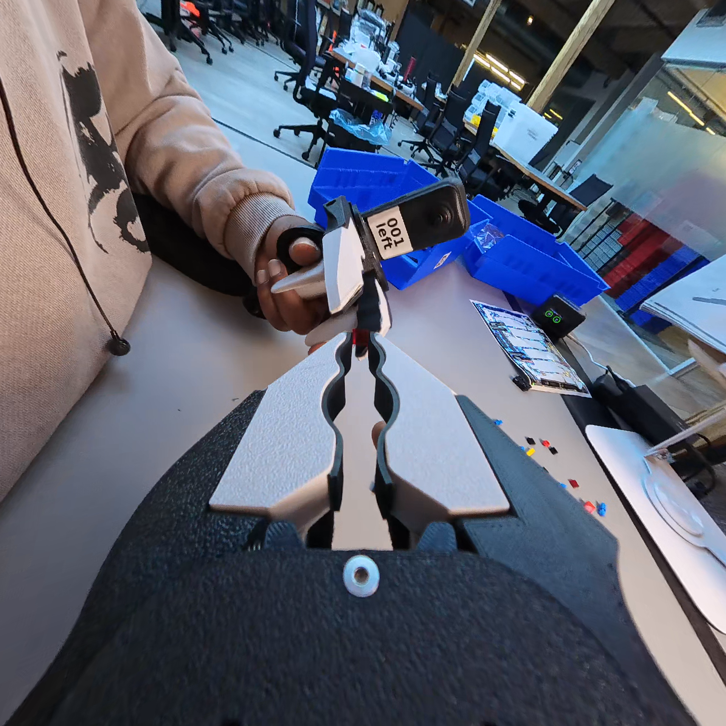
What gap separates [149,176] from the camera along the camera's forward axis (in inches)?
11.67

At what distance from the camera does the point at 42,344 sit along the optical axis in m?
0.164

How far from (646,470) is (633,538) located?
0.146 m

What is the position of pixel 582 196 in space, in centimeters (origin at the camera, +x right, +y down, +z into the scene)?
(244.1, -185.4, 338.2)

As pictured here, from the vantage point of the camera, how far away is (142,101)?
0.917 ft

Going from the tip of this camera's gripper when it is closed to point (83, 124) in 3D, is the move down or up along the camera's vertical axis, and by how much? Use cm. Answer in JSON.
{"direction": "up", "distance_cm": 13.4}

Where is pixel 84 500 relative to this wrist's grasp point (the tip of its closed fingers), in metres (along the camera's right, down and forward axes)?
(-0.152, 0.089, 0.013)

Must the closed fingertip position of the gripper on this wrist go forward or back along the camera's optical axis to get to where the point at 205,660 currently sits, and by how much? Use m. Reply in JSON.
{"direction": "back", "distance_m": 0.112}

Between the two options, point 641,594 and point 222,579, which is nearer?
point 222,579

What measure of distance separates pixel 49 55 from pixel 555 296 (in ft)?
2.267

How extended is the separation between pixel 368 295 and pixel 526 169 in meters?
3.450

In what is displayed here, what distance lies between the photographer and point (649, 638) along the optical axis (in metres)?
0.255

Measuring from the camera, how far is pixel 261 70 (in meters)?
4.153

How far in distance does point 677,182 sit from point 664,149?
61.0cm

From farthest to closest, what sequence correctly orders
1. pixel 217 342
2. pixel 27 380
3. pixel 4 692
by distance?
pixel 217 342 > pixel 27 380 > pixel 4 692

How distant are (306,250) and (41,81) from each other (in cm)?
14.6

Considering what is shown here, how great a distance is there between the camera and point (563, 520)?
0.062 meters

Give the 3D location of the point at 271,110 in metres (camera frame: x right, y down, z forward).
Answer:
(-0.975, -2.678, 3.237)

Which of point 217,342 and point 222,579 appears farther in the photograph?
point 217,342

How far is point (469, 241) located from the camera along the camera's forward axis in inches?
23.18

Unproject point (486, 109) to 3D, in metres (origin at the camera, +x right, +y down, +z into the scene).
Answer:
(1.170, -2.409, 2.895)

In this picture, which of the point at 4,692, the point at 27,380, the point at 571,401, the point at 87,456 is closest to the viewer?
the point at 4,692

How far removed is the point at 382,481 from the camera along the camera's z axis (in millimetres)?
74

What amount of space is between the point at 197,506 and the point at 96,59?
37.2 cm

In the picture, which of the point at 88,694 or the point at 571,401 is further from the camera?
the point at 571,401

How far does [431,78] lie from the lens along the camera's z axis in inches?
174.38

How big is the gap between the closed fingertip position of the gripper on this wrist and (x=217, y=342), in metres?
0.172
